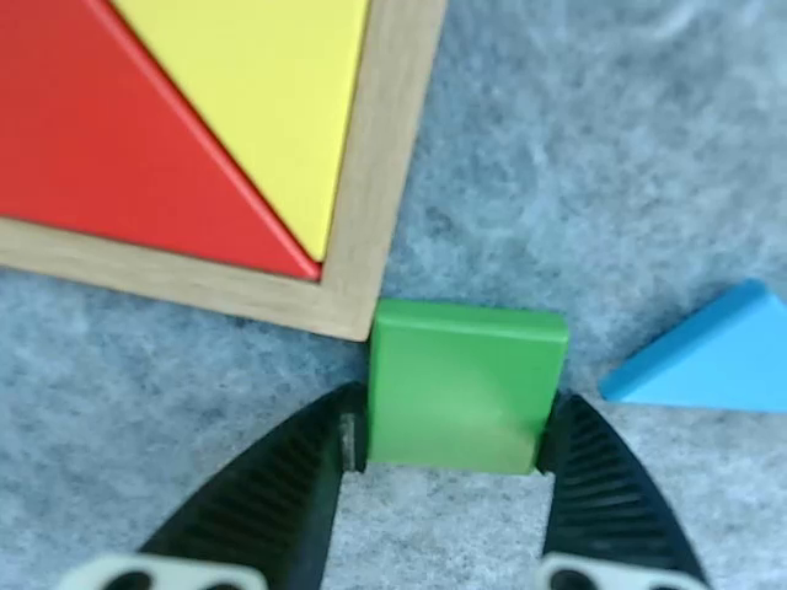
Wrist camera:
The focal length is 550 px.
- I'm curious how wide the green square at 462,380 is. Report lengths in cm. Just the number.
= 3.5
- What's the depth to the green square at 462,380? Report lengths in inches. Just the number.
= 4.1
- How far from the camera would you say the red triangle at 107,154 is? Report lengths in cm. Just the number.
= 8.5
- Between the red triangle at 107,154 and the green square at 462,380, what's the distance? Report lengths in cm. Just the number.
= 7.0
